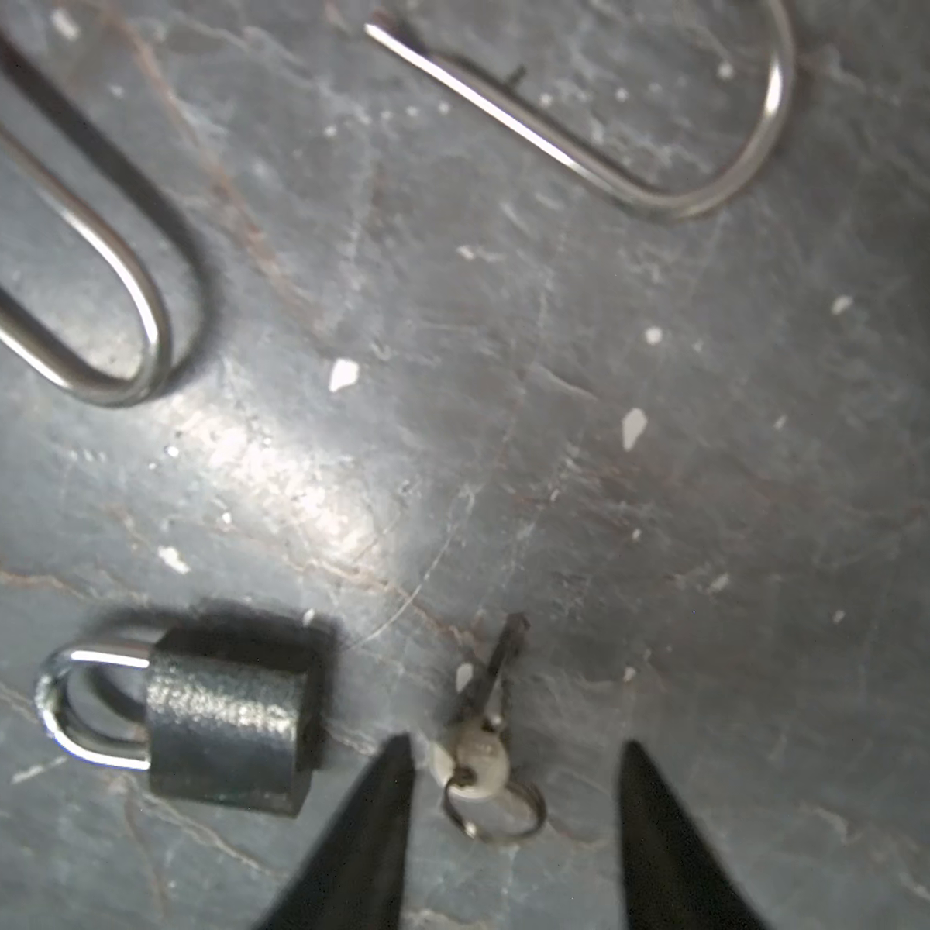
A vertical line starts at the photo's centre and slides sideways. To cross the black padlock near x=227, y=718 before reaching a side edge, which way should it slide, left or right?
=> Left
In a swap of the black padlock near x=227, y=718 and the small key near x=487, y=707, is the small key near x=487, y=707's trip across the image toward the right or left?
=> Left
